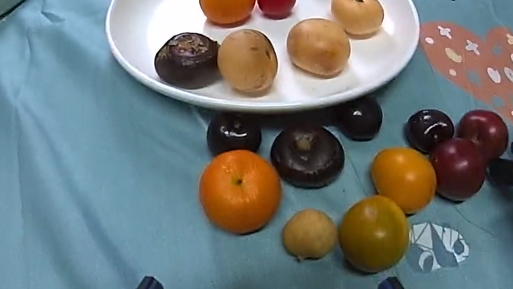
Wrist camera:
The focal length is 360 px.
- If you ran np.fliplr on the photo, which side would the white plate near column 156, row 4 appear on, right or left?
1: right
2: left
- 1
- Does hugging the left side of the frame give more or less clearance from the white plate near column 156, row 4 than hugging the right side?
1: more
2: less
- 2
